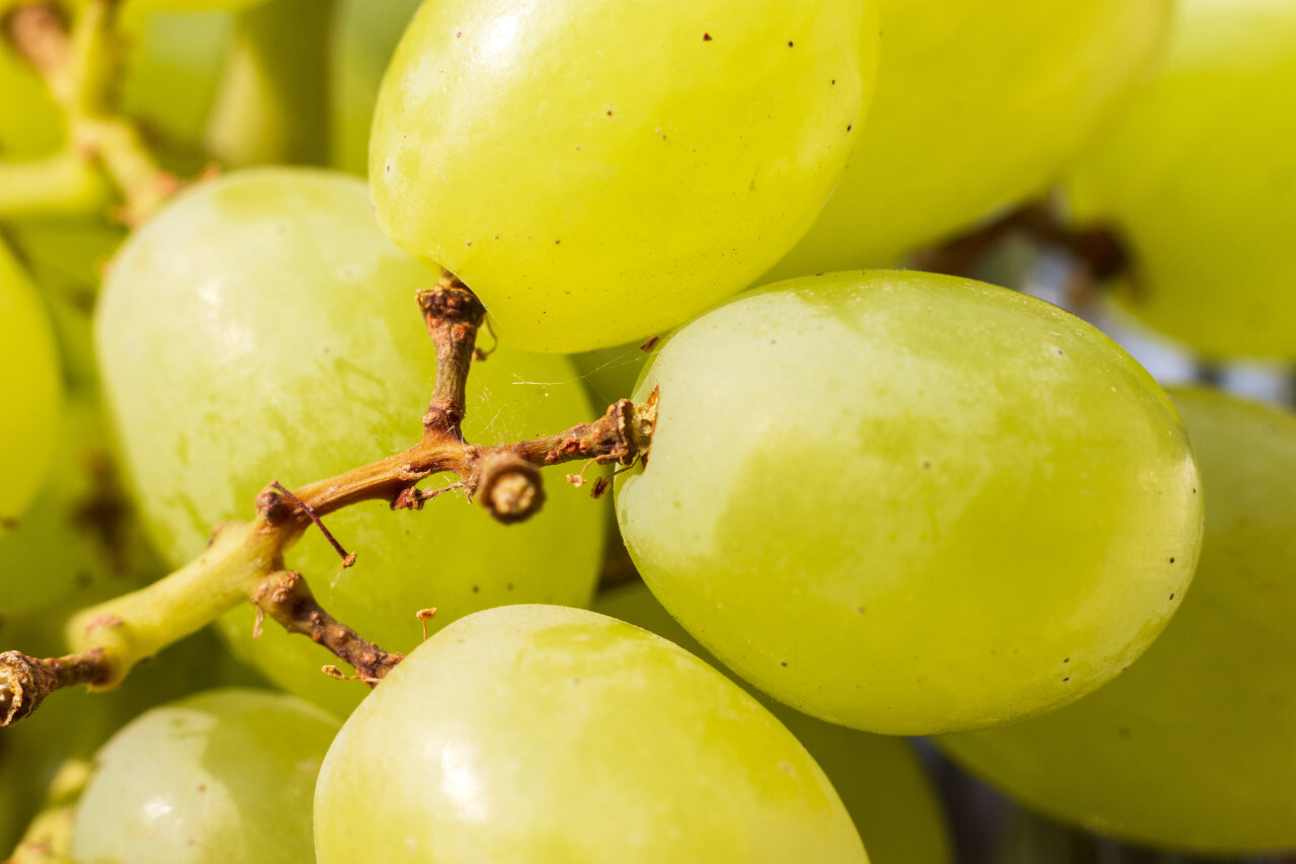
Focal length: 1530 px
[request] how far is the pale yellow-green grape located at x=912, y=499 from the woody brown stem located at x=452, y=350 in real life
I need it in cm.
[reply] 2.1
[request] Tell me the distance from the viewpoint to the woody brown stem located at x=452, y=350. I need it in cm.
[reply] 6.6
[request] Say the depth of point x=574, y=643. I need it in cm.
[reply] 6.1
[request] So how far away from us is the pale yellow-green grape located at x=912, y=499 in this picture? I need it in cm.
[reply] 5.9
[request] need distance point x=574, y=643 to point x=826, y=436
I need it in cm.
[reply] 1.3
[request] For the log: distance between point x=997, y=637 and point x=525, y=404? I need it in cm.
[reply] 2.4
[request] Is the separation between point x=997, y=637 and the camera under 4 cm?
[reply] No
